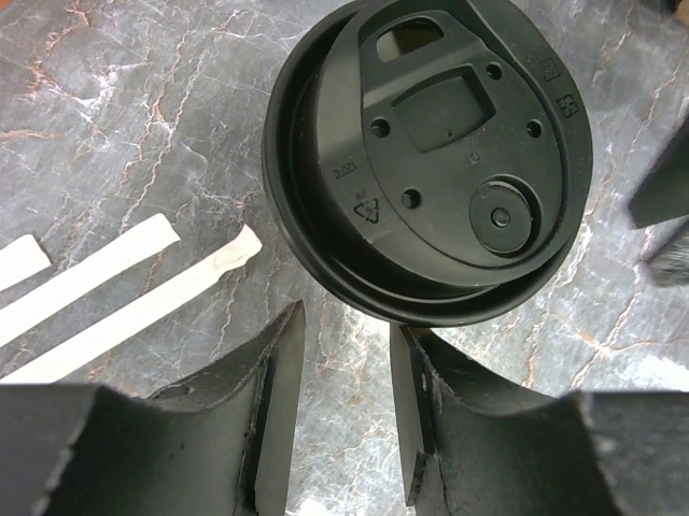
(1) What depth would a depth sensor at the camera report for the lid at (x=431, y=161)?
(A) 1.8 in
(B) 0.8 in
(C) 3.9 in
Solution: (C)
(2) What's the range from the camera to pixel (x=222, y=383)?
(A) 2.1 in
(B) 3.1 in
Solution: (B)
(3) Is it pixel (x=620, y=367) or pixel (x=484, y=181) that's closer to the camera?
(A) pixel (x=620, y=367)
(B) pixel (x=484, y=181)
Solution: (B)
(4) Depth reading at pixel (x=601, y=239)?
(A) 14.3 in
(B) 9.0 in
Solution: (B)
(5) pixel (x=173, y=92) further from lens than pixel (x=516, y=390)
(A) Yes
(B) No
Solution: (A)
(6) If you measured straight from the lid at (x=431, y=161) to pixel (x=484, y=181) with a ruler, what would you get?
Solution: 0.6 in
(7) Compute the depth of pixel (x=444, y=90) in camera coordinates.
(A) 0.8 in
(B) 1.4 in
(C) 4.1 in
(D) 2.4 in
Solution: (C)
